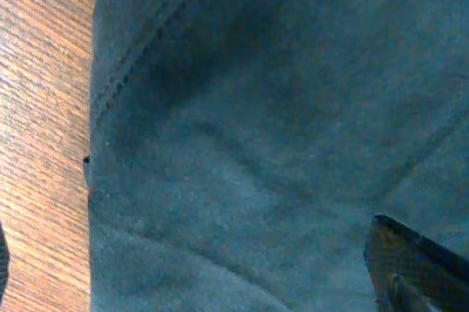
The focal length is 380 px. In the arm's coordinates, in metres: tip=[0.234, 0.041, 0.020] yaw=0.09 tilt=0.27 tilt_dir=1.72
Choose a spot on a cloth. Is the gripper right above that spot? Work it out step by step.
Cloth: pixel (327, 38)
Where the gripper would land: (188, 188)
Error right in the image ≈ 0.042 m
Error up in the image ≈ 0.049 m
Image right, in the arm's axes = (cos(yaw), sin(yaw)) = (cos(0.09), sin(0.09)) = (0.996, 0.090)
Image up, in the arm's axes = (-sin(yaw), cos(yaw)) = (-0.090, 0.996)
Move = error right × image right + error up × image up = 0.042 × (0.996, 0.090) + 0.049 × (-0.090, 0.996) = (0.037, 0.053) m
Target = tip + move = (0.234, 0.041) + (0.037, 0.053) = (0.271, 0.094) m
Distance to move = √(0.037² + 0.053²) = 0.065 m
Lined up (within 0.02 m)? 0.065 ≥ 0.02, so no
